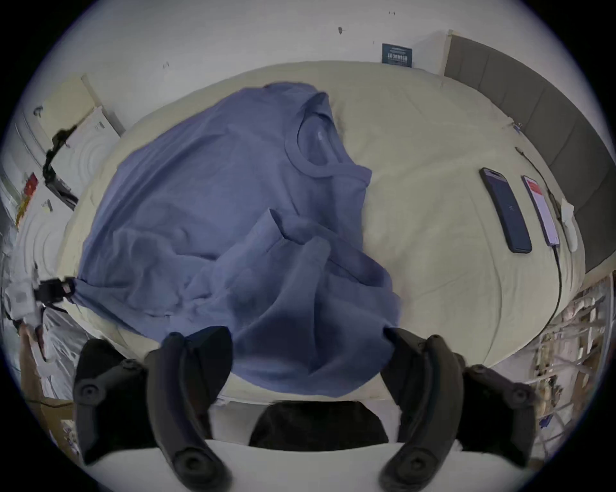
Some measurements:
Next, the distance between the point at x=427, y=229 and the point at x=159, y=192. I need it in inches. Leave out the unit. 15.8
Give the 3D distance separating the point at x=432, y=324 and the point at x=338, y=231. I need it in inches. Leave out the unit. 5.0
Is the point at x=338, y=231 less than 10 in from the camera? yes
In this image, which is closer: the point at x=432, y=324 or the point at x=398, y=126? point at x=432, y=324
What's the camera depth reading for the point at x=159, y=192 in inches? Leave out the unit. 9.4
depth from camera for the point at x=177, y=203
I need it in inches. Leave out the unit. 8.6
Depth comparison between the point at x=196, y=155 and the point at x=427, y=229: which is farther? point at x=196, y=155
